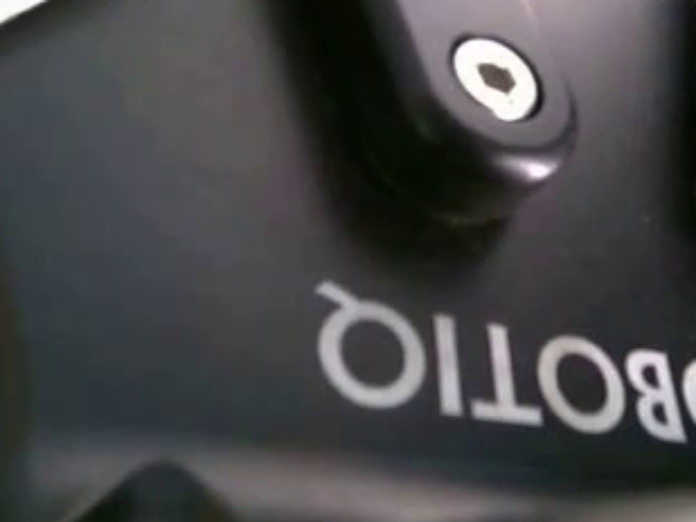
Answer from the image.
Prompt: Depth of point (79, 147) from the viewer?
A: 4 cm
B: 7 cm
C: 12 cm
Response: B: 7 cm

Prompt: What is the true 3D distance from point (309, 417) to point (14, 142) in centimeters? Round it.
Response: 3 cm.

Prompt: What is the Euclidean distance between point (359, 5) and point (323, 453) in centimeters? Round it.
Response: 4 cm.

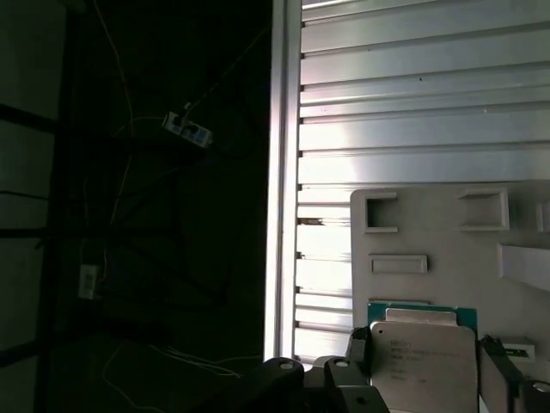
Prompt: Depth of point (459, 274) from the viewer?
A: 32 cm
B: 55 cm
Response: A: 32 cm

Prompt: What is the true 3D distance from point (91, 264) to point (312, 123)?
A: 301 cm
B: 138 cm
Response: B: 138 cm

Prompt: What is the Euclidean distance between point (161, 176) and point (459, 274)?
A: 124 cm
B: 74 cm
Response: A: 124 cm

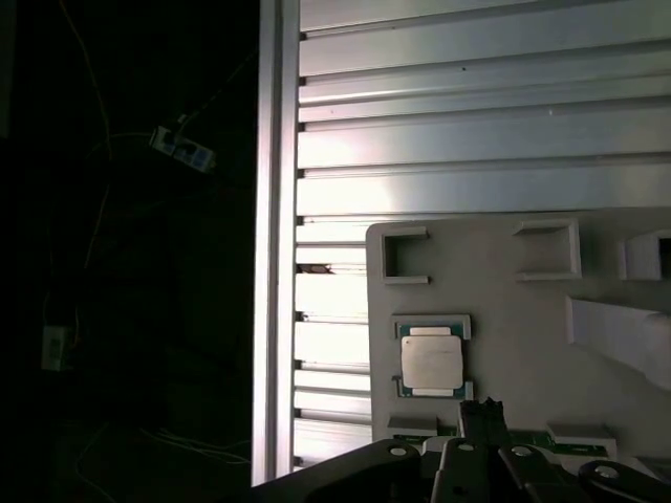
Prompt: Depth of point (325, 321) from the viewer?
A: 33 cm
B: 15 cm
C: 50 cm
D: 22 cm
Response: A: 33 cm

Prompt: What is the true 3D distance from point (452, 290) to point (236, 267)?
A: 119 cm
B: 235 cm
Response: A: 119 cm

Prompt: What is the Euclidean distance between point (325, 321) and point (181, 127)?
A: 293 cm
B: 140 cm
C: 67 cm
D: 615 cm
Response: B: 140 cm

